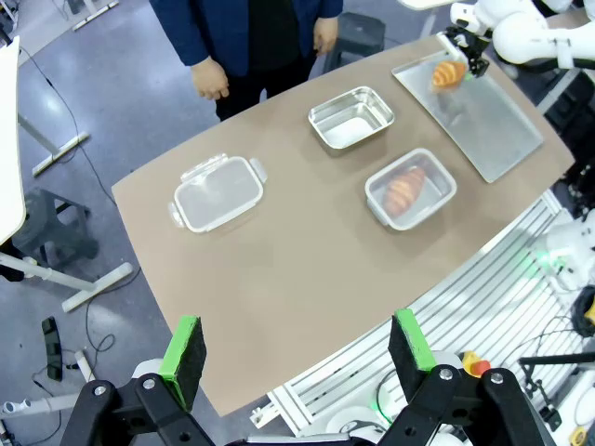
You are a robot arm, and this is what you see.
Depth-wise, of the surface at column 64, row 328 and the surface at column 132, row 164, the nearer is the surface at column 64, row 328.
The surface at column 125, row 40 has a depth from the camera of 7.0 ft.
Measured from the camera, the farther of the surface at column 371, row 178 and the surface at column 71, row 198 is the surface at column 71, row 198.
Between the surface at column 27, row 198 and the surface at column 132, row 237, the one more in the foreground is the surface at column 132, row 237.
